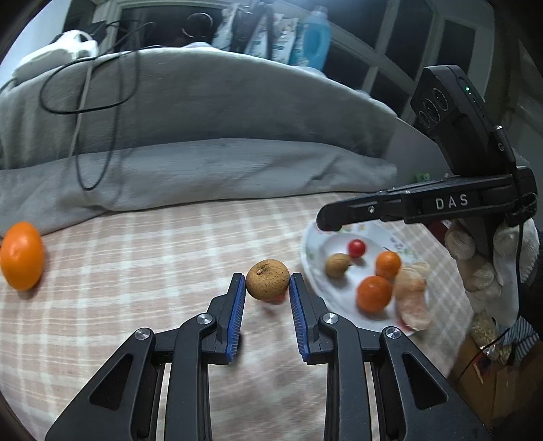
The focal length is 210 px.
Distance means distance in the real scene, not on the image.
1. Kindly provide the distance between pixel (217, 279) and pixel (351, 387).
0.167 m
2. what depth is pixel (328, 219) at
0.167 m
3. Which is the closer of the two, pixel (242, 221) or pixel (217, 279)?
pixel (217, 279)
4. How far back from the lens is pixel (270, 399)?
0.117 m
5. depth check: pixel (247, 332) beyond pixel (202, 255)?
no
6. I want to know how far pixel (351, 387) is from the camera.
0.044 m
